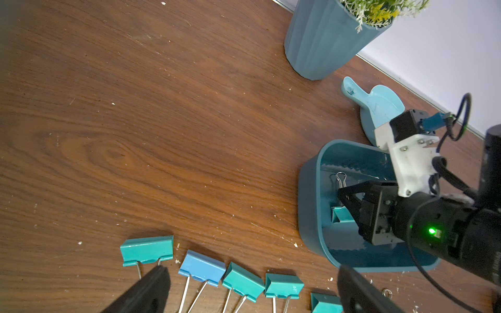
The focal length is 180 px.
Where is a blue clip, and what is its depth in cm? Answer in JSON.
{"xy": [206, 269], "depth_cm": 21.6}
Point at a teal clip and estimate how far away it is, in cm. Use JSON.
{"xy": [240, 281], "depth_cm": 22.6}
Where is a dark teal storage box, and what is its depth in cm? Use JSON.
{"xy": [334, 240], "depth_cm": 29.2}
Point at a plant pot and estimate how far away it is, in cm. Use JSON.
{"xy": [324, 41], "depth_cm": 26.4}
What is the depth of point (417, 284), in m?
0.342
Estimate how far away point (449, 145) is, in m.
0.490
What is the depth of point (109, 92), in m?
0.230
